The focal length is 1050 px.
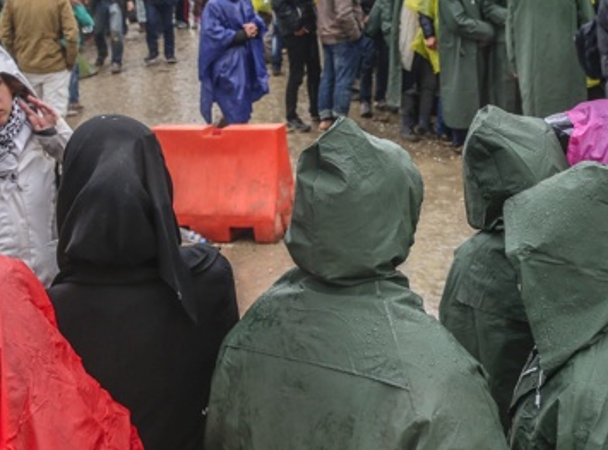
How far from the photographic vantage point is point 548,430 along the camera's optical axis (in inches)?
94.6

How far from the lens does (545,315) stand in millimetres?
2428

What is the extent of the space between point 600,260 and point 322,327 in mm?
666

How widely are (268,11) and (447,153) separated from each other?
15.2 ft

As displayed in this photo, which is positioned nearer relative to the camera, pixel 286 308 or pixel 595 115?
pixel 286 308

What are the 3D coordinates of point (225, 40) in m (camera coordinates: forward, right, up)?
(9.12, -0.69, 1.62)

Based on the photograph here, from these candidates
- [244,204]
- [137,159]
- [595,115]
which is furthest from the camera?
[244,204]

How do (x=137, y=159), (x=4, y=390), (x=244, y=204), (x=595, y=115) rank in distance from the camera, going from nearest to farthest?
(x=4, y=390)
(x=137, y=159)
(x=595, y=115)
(x=244, y=204)

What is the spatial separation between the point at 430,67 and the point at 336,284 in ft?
28.1

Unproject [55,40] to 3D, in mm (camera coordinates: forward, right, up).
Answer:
(9447, -2220, 1664)

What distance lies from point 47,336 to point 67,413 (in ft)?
0.52

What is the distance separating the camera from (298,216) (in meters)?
2.29

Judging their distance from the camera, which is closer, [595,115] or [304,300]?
[304,300]

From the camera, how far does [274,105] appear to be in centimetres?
1273

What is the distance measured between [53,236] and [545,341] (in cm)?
230

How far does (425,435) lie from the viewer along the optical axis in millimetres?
2137

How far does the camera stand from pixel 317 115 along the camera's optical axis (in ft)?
37.5

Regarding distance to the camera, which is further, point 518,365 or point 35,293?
point 518,365

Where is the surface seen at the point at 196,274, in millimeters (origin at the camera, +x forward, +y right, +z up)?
(2820, -284, -129)

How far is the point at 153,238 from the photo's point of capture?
2679 millimetres

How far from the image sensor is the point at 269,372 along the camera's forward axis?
7.62 feet

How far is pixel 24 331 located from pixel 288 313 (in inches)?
21.7

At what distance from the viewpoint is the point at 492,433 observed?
7.24 ft
